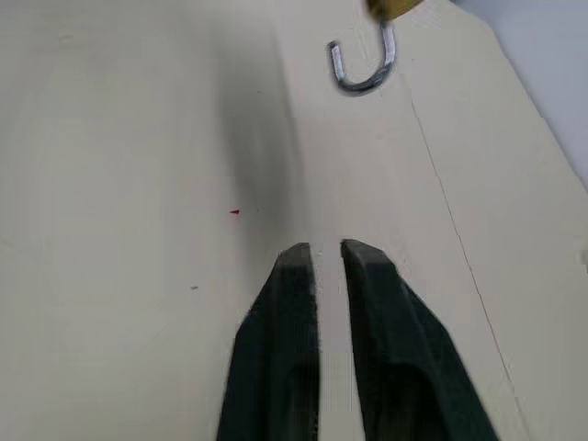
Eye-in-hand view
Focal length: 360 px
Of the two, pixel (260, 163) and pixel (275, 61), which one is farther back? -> Pixel (275, 61).
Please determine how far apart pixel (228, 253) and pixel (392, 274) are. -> 145 millimeters.
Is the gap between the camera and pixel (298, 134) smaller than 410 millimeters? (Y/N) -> Y.
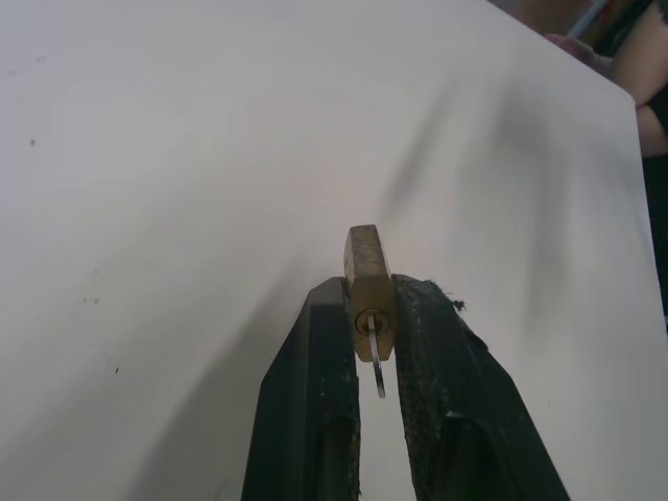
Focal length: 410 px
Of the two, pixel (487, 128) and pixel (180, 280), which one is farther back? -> Pixel (487, 128).
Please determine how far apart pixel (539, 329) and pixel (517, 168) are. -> 115 millimeters.
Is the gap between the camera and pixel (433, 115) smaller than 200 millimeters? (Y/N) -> N.
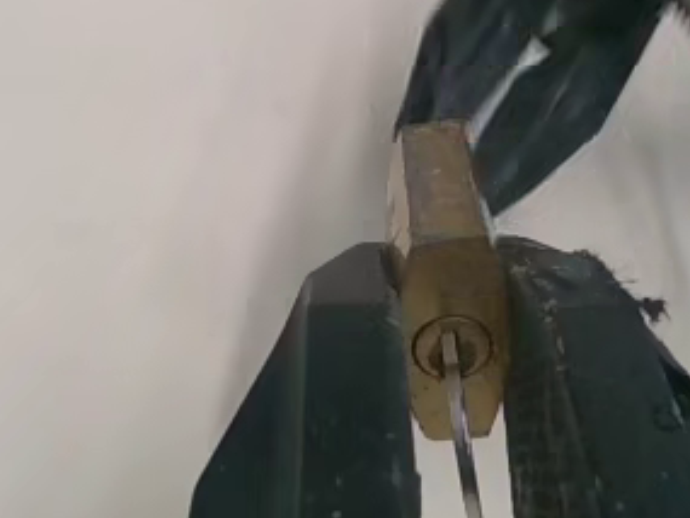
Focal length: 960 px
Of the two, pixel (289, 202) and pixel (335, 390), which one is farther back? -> Pixel (289, 202).
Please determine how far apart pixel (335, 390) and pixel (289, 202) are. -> 261 millimeters.
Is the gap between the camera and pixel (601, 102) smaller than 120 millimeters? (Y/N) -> N.
